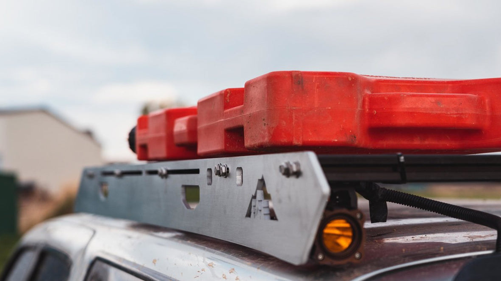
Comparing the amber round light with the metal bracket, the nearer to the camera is the amber round light.
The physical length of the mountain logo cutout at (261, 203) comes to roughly 0.2 feet.
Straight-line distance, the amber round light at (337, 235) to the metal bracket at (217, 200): 1.0 feet.
